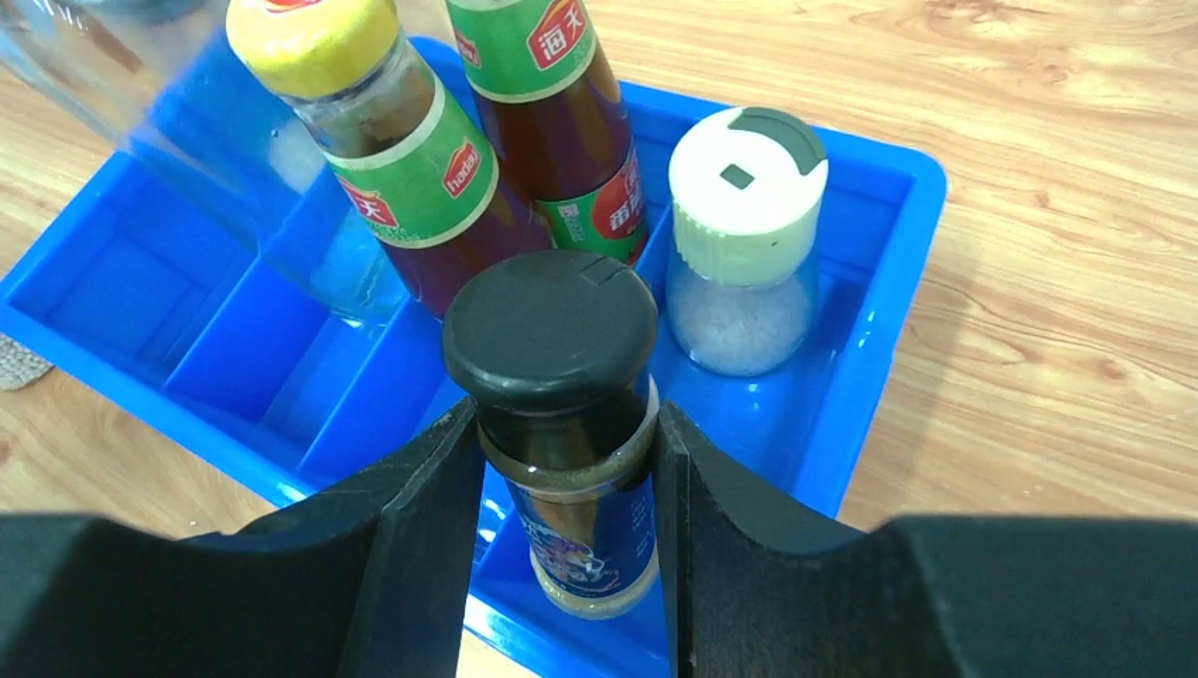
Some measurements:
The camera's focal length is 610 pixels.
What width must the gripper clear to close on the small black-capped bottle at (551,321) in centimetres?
Approximately 3.6 centimetres.
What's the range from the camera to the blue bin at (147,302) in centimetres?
31.3 centimetres or so.
